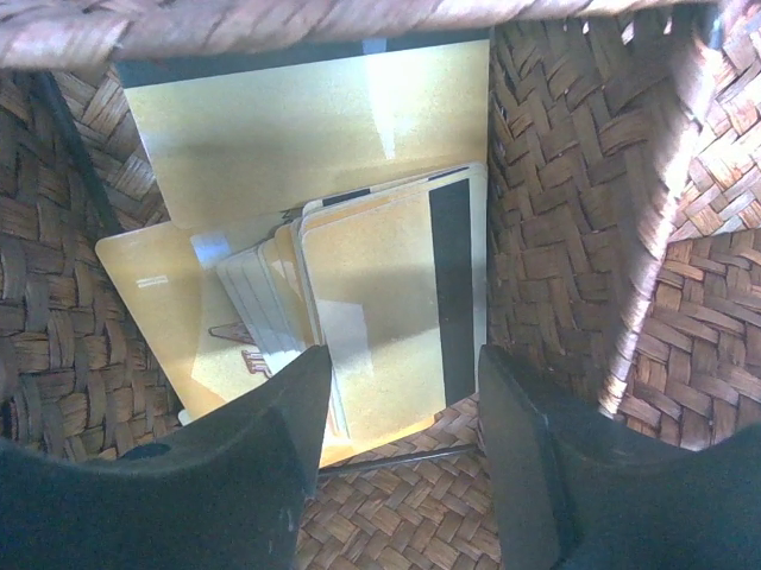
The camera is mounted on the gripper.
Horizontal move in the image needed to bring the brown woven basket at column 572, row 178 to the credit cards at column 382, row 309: left.
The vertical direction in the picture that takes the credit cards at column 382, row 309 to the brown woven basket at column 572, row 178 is up.
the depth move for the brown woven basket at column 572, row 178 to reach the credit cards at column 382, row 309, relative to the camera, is farther
